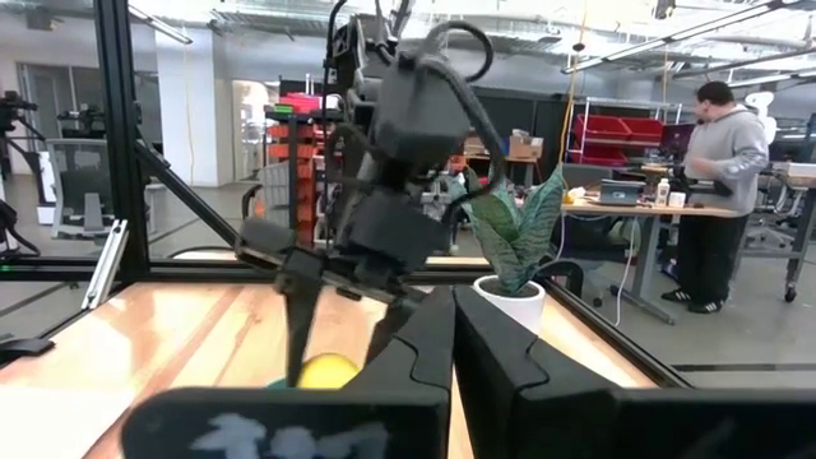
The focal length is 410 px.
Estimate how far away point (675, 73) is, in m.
4.922
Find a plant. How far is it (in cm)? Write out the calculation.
Pixel: (511, 230)
Edges: (482, 248), (559, 215)
Size in pixels = √((559 − 482)² + (248 − 215)²) = 84 px
True size ≈ 10.1 cm
Depth = focal length × true size / size in pixels = 410 × 10.1 / 84 = 49.3 cm
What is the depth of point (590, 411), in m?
0.039
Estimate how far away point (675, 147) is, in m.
3.954
